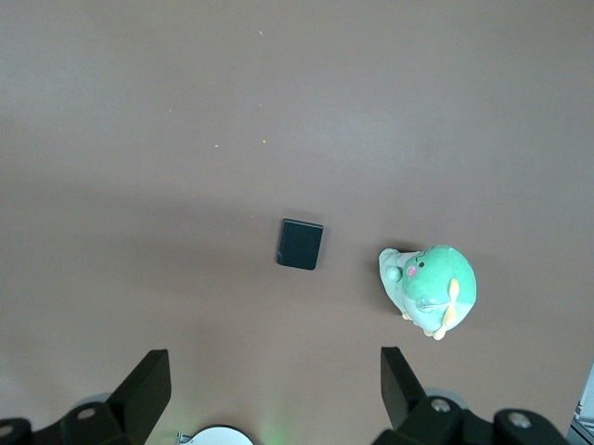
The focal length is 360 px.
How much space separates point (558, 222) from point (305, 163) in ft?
1.544

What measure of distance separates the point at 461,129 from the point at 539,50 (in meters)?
0.177

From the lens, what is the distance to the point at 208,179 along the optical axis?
0.635 meters

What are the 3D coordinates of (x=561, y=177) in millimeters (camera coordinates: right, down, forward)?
(465, -83, 632)

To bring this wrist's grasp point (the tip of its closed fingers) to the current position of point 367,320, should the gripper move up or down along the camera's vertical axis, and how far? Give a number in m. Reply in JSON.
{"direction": "down", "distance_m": 0.123}

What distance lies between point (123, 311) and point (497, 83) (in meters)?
0.784

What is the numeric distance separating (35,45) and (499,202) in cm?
84.4

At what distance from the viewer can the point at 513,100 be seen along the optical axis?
610 millimetres

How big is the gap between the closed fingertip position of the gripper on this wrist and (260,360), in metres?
0.570

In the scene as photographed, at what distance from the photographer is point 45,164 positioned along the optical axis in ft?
2.063

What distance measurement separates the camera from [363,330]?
0.682 metres

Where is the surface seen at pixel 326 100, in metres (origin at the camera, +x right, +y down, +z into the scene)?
(0.046, -0.211, 0.612)

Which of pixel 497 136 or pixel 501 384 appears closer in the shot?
pixel 497 136

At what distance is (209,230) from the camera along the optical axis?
650mm

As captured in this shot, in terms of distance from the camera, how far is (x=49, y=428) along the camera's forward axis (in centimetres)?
10.7

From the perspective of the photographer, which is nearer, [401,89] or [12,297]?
[401,89]

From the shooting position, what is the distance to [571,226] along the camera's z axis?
0.647 m

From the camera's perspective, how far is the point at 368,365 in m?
0.694

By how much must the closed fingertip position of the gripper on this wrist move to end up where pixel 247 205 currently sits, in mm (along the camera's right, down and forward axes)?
(-82, -93, 479)

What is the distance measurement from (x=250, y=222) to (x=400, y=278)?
276 millimetres

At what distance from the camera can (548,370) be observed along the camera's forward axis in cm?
69.5

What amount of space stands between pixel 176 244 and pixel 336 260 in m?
0.293

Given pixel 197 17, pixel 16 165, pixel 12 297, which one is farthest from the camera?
pixel 12 297

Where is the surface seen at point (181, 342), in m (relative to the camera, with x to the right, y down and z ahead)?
(-0.226, 0.228, 0.687)

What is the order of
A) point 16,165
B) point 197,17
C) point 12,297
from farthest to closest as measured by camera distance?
point 12,297 → point 16,165 → point 197,17

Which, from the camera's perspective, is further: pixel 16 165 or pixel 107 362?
pixel 107 362

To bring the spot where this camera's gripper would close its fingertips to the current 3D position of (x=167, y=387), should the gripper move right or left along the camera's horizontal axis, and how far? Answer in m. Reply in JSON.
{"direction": "left", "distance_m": 0.043}
